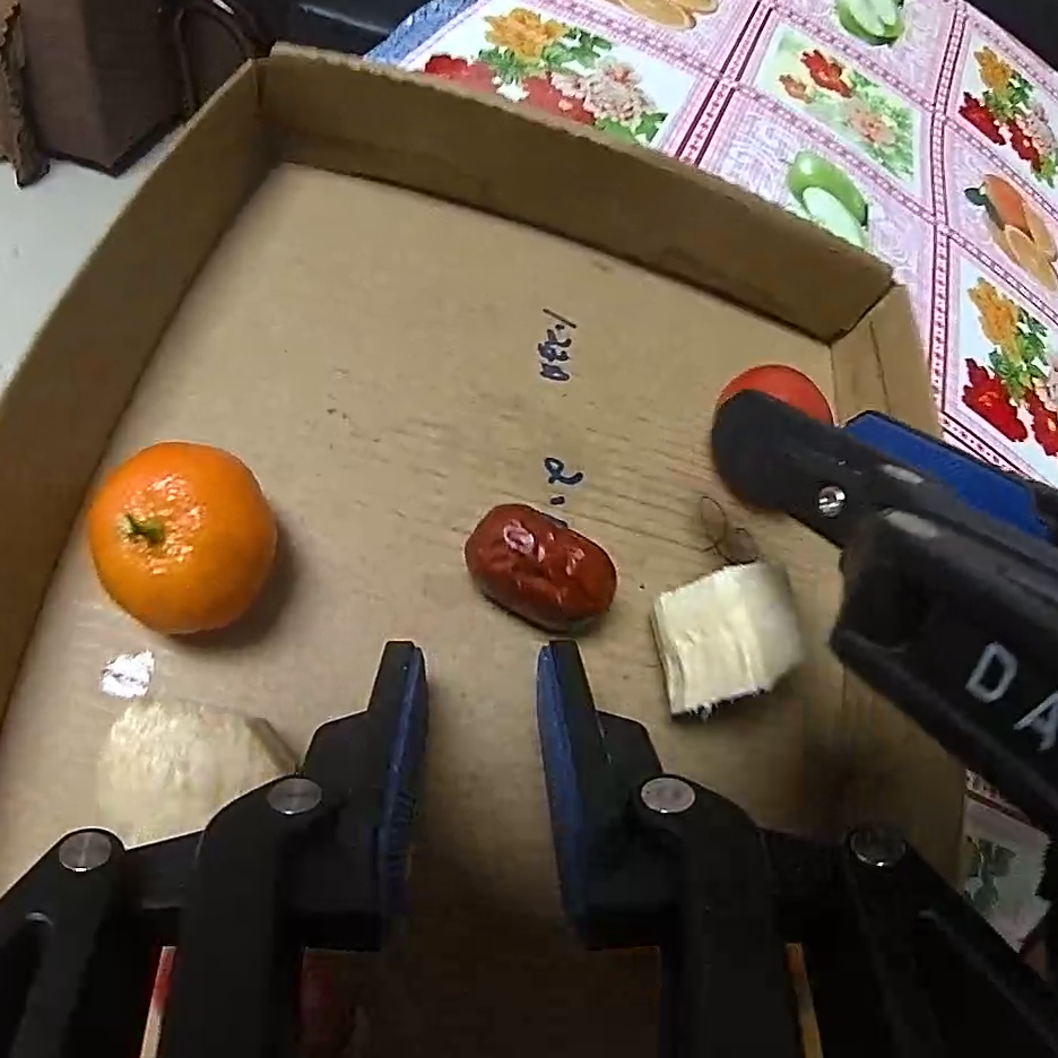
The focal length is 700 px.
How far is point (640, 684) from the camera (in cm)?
14.6
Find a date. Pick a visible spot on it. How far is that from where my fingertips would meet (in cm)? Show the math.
Where the fingertips would meet: at (477, 664), depth ~ 13.1 cm
Date: at (541, 570), depth ~ 13.5 cm
Forward = object depth - fingertip depth = 13.5 - 13.1 = 0.4 cm
Right of the fingertips ~ 1.3 cm
Down from the fingertips ~ -1.8 cm
Distance = sqrt(forward**2 + right**2 + down**2) = sqrt(0.4**2 + 1.3**2 + (-1.8)**2) = 2.3 cm
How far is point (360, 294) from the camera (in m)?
0.174
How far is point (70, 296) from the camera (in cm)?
12.0
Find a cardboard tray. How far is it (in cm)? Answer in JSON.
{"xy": [334, 284], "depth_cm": 17.4}
